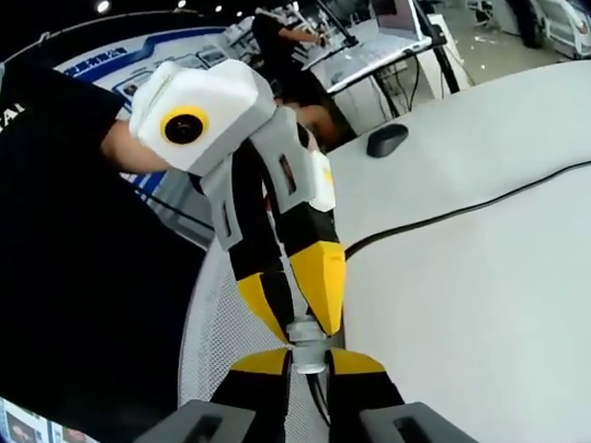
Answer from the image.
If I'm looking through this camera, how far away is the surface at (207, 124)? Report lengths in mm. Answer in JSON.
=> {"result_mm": 114}
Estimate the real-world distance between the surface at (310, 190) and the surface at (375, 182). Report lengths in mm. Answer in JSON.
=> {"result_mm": 309}
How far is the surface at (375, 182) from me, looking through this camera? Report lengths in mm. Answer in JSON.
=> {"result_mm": 389}
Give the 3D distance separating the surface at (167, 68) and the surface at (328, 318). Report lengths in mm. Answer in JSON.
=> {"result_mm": 180}
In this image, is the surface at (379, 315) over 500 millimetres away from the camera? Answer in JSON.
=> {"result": false}
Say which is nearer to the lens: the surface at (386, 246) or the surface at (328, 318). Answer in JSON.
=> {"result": "surface at (328, 318)"}
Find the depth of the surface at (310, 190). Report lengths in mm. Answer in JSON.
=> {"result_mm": 115}
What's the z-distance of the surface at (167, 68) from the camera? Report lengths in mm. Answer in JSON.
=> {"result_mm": 111}
